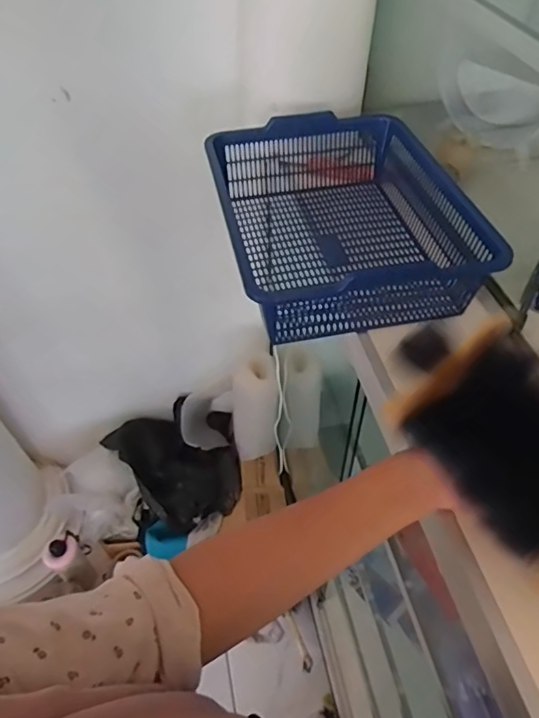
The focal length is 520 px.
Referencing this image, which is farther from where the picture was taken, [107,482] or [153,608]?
[107,482]

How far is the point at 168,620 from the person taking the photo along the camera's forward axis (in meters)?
0.365

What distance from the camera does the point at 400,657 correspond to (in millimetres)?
1128

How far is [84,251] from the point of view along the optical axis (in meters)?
1.257

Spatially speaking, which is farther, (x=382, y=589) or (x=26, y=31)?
(x=382, y=589)

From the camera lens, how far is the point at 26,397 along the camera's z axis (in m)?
1.498

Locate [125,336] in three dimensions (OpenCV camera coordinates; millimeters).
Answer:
(-410, -65, 1496)

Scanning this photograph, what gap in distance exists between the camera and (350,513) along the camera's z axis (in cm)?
41.3

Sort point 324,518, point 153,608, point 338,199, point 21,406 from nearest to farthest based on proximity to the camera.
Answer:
1. point 153,608
2. point 324,518
3. point 338,199
4. point 21,406

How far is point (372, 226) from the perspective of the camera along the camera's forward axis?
0.699m

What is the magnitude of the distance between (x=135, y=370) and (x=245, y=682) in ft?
2.878

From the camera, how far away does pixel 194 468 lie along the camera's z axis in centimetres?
134.6

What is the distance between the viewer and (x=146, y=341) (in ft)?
4.996

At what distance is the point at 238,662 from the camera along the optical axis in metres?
1.279

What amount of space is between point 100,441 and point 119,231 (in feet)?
1.873

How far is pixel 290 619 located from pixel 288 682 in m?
0.149

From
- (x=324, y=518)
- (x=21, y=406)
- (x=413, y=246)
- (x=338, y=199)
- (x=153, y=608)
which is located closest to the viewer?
(x=153, y=608)

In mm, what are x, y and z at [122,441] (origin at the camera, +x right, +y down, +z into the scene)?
(-398, 225, 1420)

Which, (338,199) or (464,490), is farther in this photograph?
(338,199)

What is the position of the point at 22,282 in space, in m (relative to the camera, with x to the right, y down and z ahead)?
(-0.580, -0.180, 1.231)

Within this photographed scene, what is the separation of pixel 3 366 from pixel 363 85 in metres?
1.129

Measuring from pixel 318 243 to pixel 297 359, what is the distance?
498 millimetres

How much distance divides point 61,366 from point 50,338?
4.65 inches
